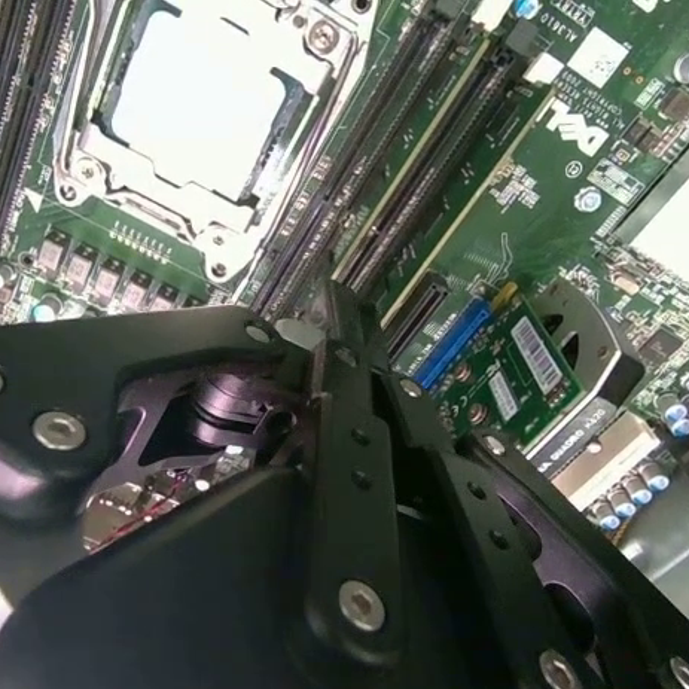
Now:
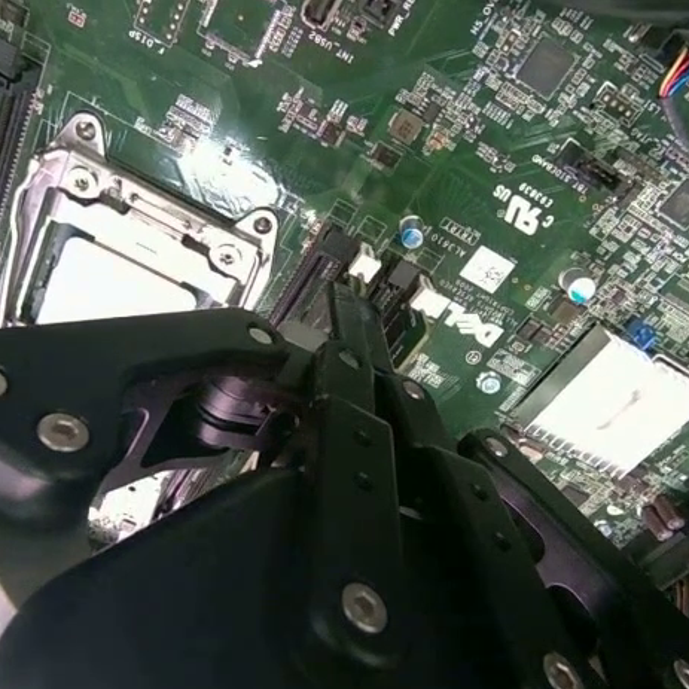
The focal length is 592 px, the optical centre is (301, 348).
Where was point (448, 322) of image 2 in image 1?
[550, 125]
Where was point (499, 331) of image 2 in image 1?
[603, 136]
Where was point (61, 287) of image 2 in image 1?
[140, 77]
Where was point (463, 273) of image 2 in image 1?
[571, 62]
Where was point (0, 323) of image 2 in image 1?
[67, 135]
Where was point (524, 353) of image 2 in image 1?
[628, 163]
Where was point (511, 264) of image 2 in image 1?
[624, 50]
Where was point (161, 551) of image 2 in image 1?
on the gripper
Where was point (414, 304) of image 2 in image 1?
[528, 76]
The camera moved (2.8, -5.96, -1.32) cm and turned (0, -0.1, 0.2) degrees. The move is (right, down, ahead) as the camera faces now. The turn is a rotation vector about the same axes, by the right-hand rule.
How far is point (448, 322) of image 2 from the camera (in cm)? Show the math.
In image 1: (550, 125)
Lens distortion: small
Without the rotation = (550, 125) rotated by (0, 0.1, -0.2) degrees = (550, 124)
Parallax in y = 124 − 322 = -198 px
Pixels from centre = 124 − 348 = -224 px
Depth = (focal length × move down − pixels from centre × move ahead) / parallax = (592 × (-5.96) − (-224) × (-1.32)) / (-198) = (-3528.32 − 295.68) / (-198) = -3824 / (-198) = 19.3 cm
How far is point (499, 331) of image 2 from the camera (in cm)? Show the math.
In image 1: (603, 136)
Lens distortion: small
Without the rotation = (603, 136) rotated by (0, 0.1, -0.2) degrees = (604, 135)
Parallax in y = 135 − 331 = -196 px
Pixels from centre = 135 − 348 = -213 px
Depth = (focal length × move down − pixels from centre × move ahead) / parallax = (592 × (-5.96) − (-213) × (-1.32)) / (-196) = (-3528.32 − 281.16) / (-196) = -3809.48 / (-196) = 19.4 cm
